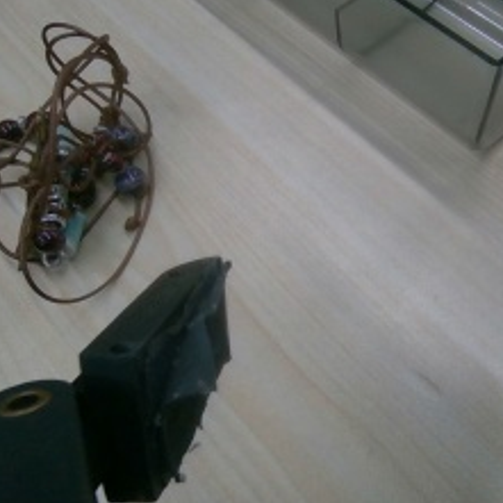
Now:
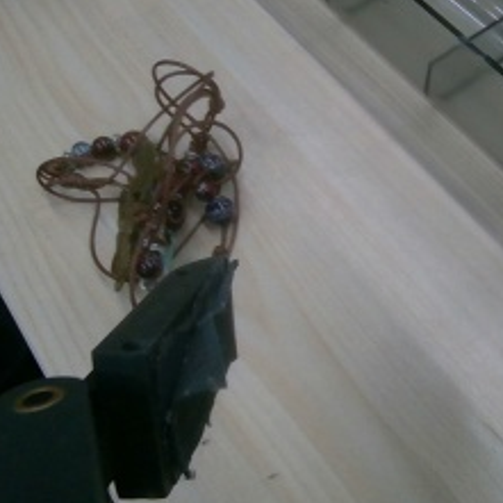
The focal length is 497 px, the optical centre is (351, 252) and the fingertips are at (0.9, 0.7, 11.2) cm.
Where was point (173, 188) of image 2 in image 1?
[78, 160]
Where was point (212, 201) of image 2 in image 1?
[121, 171]
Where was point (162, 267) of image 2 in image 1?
[64, 239]
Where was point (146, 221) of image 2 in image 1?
[46, 194]
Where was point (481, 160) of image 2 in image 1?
[405, 111]
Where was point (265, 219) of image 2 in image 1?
[181, 188]
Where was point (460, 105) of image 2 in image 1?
[379, 58]
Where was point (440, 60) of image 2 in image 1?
[347, 5]
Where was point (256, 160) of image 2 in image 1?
[171, 131]
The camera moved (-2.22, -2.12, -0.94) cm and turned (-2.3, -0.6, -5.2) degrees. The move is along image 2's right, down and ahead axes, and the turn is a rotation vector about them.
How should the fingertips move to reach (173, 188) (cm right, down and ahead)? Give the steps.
In image 1: (78, 160)
Lens distortion: small
Corrected for the turn = (78, 160) rotated by (2.3, 0.6, 5.2) degrees = (93, 115)
Shift in x = 93 − 173 = -80 px
Pixels from centre = 93 − 351 = -258 px
Depth = (focal length × move right − pixels from centre × move ahead) / shift = (497 × (-2.22) − (-258) × (-0.94)) / (-80) = (-1103.34 − 242.52) / (-80) = -1345.86 / (-80) = 16.8 cm
Right of the camera = (x − centre x) × depth / focal length = (173 − 351) × 16.8 / 497 = -6.0 cm
Down from the camera = (y − centre y) × depth / focal length = (188 − 252) × 16.8 / 497 = -2.2 cm
Offset = (right, down, depth) − fingertips = (-6.0, -2.2, 16.8) − (0.9, 0.7, 11.2) = (-6.9, -2.9, 5.6) cm
Between the fingers? no
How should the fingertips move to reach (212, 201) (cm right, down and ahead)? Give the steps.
In image 1: (121, 171)
Lens distortion: small
Corrected for the turn = (121, 171) rotated by (2.3, 0.6, 5.2) degrees = (135, 130)
Shift in x = 135 − 212 = -77 px
Pixels from centre = 135 − 351 = -216 px
Depth = (focal length × move right − pixels from centre × move ahead) / shift = (497 × (-2.22) − (-216) × (-0.94)) / (-77) = (-1103.34 − 203.04) / (-77) = -1306.38 / (-77) = 17.0 cm
Right of the camera = (x − centre x) × depth / focal length = (212 − 351) × 17.0 / 497 = -4.8 cm
Down from the camera = (y − centre y) × depth / focal length = (201 − 252) × 17.0 / 497 = -1.7 cm
Offset = (right, down, depth) − fingertips = (-4.8, -1.7, 17.0) − (0.9, 0.7, 11.2) = (-5.7, -2.4, 5.8) cm
Between the fingers? no
